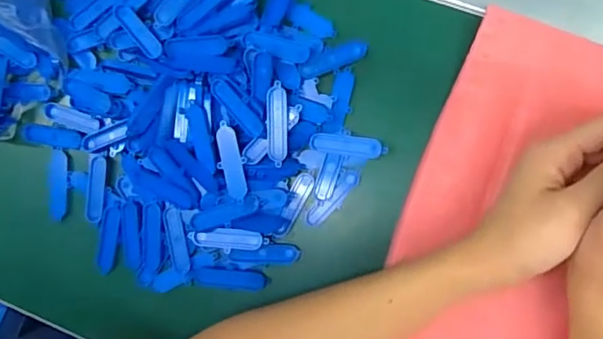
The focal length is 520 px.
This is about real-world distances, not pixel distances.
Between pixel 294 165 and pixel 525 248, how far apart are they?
17.1 cm

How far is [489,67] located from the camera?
1.225 ft

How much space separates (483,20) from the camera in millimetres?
371

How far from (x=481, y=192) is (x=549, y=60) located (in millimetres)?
101

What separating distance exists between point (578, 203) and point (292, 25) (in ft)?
0.769

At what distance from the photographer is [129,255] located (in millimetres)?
416

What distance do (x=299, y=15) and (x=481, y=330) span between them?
272 mm

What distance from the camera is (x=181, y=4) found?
1.325 feet

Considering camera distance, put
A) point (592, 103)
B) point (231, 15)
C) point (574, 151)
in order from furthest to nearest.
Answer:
point (231, 15) > point (592, 103) > point (574, 151)

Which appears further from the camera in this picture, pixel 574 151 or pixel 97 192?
pixel 97 192

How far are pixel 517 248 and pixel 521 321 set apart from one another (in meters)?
0.100

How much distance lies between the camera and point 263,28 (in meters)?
0.395

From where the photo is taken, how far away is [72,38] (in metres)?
0.427

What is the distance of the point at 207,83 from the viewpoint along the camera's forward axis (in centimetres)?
38.7

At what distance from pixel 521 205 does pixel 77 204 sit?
0.333 metres

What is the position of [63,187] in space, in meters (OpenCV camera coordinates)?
(-0.193, 0.014, 0.425)

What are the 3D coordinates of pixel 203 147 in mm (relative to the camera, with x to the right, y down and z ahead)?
(-73, -16, 390)

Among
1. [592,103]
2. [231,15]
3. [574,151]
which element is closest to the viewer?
[574,151]

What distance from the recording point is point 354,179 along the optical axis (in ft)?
1.308

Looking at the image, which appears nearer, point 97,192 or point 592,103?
point 592,103

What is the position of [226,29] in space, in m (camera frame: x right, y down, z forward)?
(-0.057, -0.105, 0.396)

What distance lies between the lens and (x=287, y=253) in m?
0.399
